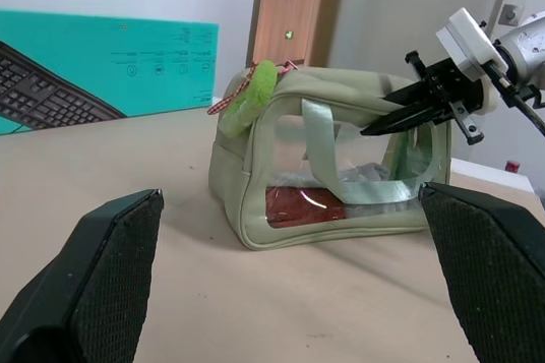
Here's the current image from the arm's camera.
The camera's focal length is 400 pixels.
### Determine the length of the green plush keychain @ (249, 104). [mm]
73 mm

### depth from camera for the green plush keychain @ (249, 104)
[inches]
13 in

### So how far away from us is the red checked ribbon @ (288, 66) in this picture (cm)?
36 cm

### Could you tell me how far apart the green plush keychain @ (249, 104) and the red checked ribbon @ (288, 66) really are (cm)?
6 cm

